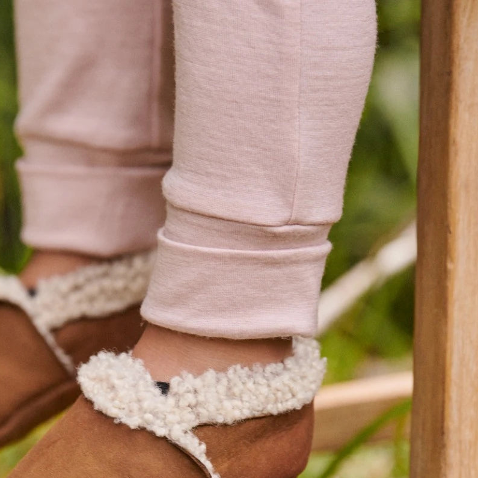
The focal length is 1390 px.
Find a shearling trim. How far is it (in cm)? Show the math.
Position in the image: (199, 394)
Edge pixels: (91, 401), (320, 383)
Apparent size = sqrt((320 - 91)^2 + (401 - 383)^2) = 230 px
Real size: about 7.4 cm
Depth = focal length * real size / apparent size = 1390 * 7.4 / 230 = 44.7 cm
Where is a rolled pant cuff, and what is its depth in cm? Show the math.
Position in the image: (235, 290)
Edge pixels: (148, 289), (318, 290)
Apparent size = sqrt((318 - 148)^2 + (290 - 289)^2) = 170 px
Real size: about 5.4 cm
Depth = focal length * real size / apparent size = 1390 * 5.4 / 170 = 44.2 cm
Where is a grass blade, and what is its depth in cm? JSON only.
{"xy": [329, 474], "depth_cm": 58.4}
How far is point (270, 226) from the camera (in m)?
0.43
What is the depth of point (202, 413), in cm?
44.3
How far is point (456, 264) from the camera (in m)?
0.45
